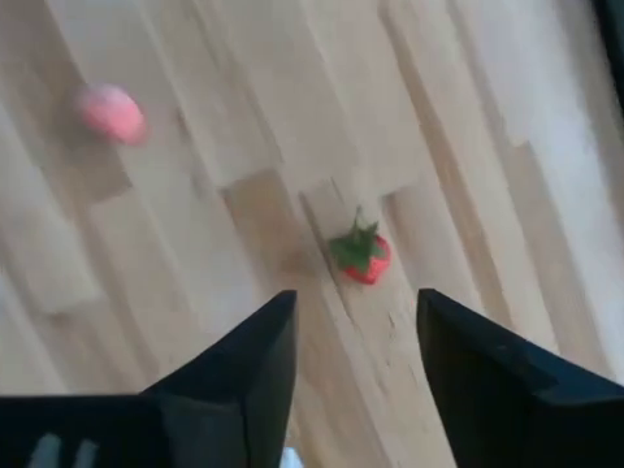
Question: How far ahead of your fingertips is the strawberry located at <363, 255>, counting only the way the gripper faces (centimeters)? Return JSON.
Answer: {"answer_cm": 13.5}

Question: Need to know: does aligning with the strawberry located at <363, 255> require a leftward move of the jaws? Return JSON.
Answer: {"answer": false}

